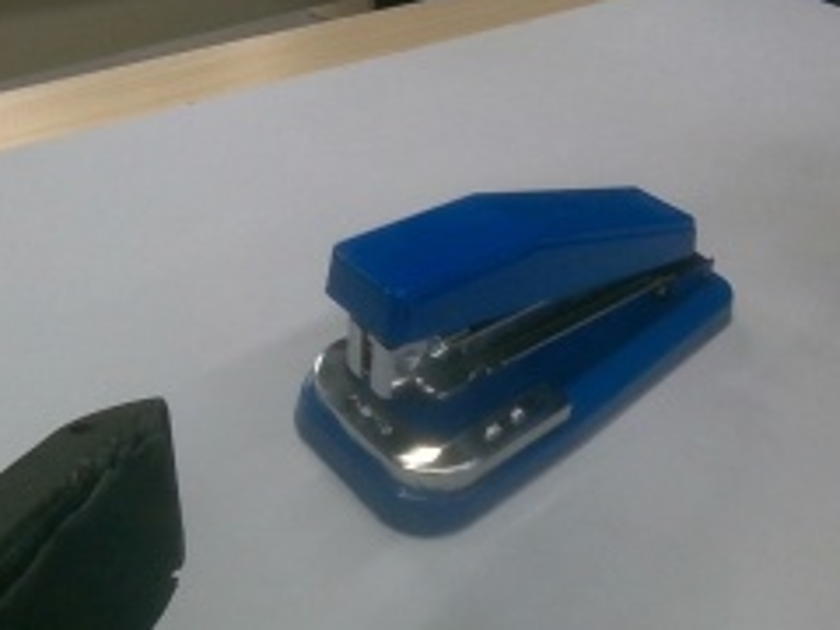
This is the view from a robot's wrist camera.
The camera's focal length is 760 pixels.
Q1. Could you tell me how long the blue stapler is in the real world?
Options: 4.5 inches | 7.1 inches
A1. 4.5 inches

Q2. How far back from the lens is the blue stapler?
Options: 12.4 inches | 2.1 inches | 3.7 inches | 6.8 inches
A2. 6.8 inches

